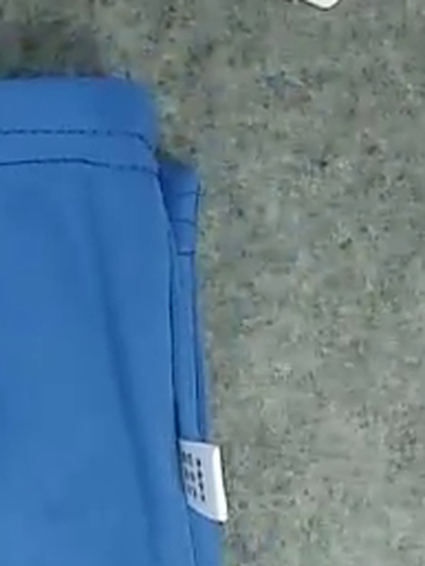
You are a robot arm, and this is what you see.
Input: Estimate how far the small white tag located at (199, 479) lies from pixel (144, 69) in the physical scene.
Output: 8.9 centimeters
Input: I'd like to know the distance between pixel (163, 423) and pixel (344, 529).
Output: 5.6 centimeters
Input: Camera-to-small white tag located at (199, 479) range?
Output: 22.1 centimeters
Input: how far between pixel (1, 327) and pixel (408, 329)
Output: 9.4 centimeters
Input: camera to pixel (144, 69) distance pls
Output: 22.0 centimeters
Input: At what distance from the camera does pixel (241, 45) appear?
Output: 22.4 centimeters
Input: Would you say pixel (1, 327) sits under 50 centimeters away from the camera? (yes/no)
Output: yes
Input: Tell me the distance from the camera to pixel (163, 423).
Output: 22.0 centimeters
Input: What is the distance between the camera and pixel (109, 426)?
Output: 22.0 centimeters
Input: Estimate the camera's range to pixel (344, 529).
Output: 24.5 centimeters
